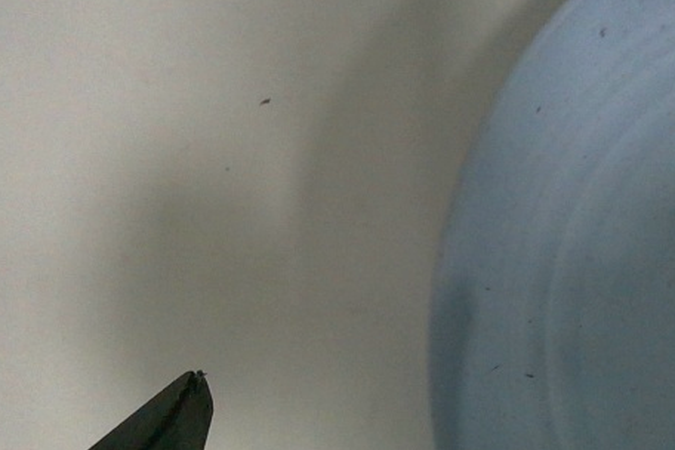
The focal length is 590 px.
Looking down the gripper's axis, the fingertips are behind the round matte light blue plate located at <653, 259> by 1.8 inches.
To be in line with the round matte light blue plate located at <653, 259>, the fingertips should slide 2.2 inches right.
